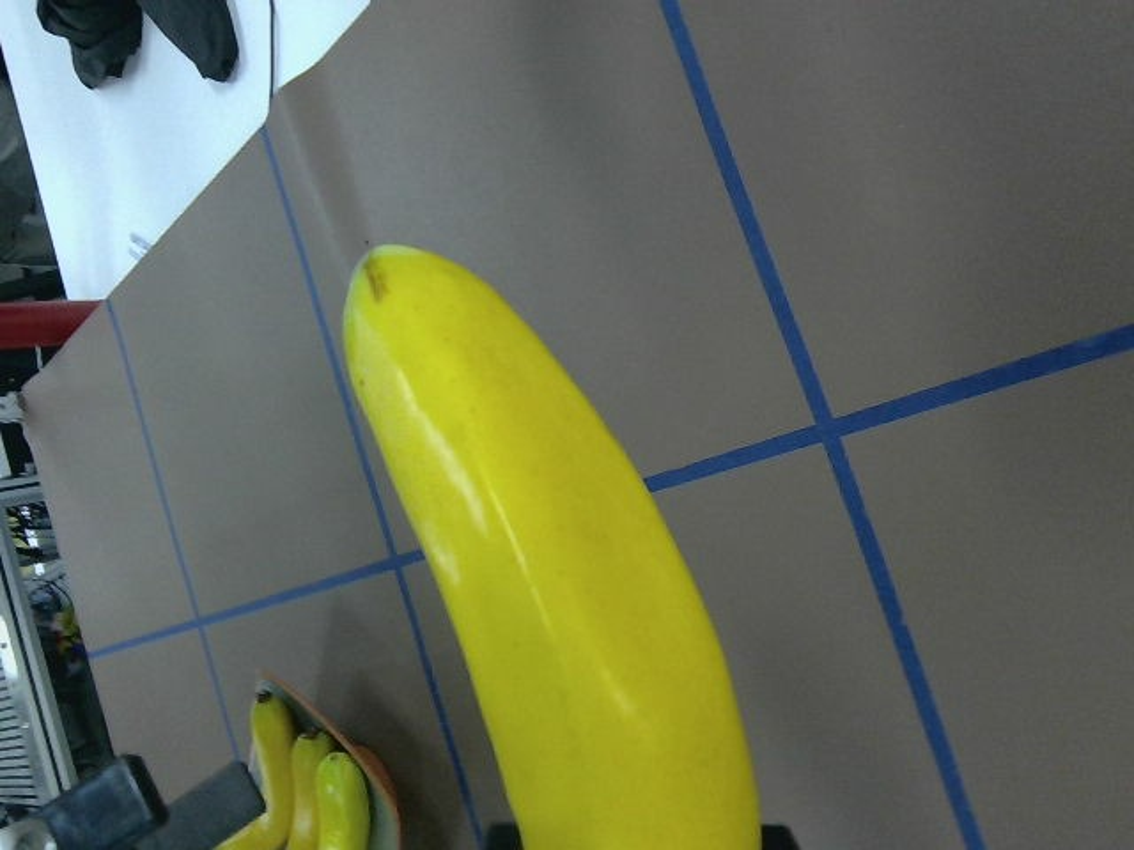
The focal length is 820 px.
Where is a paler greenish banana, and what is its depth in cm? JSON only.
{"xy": [341, 783], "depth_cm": 67.2}
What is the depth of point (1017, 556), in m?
0.382
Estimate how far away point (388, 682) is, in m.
0.724
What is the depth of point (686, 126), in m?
0.461
